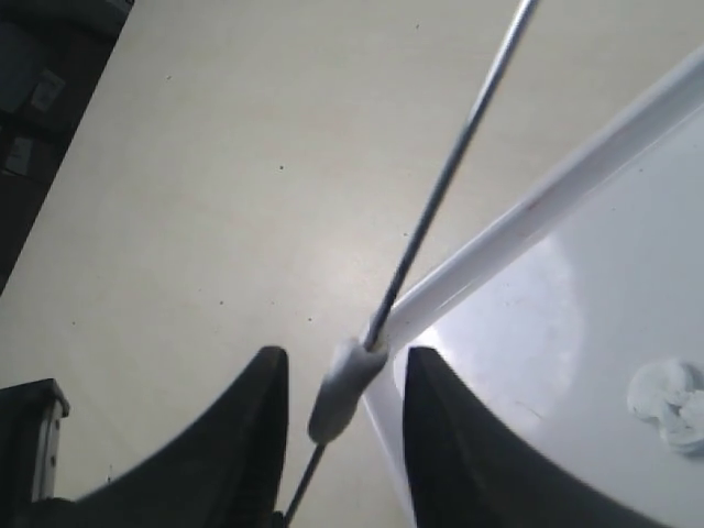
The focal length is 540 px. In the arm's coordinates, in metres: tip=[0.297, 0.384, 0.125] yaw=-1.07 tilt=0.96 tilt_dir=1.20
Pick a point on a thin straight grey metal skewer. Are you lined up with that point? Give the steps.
Thin straight grey metal skewer: pixel (521, 17)
Going straight down, the gripper lands at: (569, 407)
Error right in the picture ≈ -0.004 m
Error up in the picture ≈ 0.194 m
Picture right, in the arm's axes = (cos(yaw), sin(yaw)) = (cos(-1.07), sin(-1.07)) = (0.480, -0.877)
Picture up, in the arm's axes = (-sin(yaw), cos(yaw)) = (0.877, 0.480)
Move = error right × picture right + error up × picture up = -0.004 × (0.480, -0.877) + 0.194 × (0.877, 0.480) = (0.168, 0.097) m
Target = tip + move = (0.297, 0.384) + (0.168, 0.097) = (0.465, 0.481) m
Length of the move = √(0.168² + 0.097²) = 0.194 m
Lined up (within 0.02 m)? 0.194 ≥ 0.02, so no
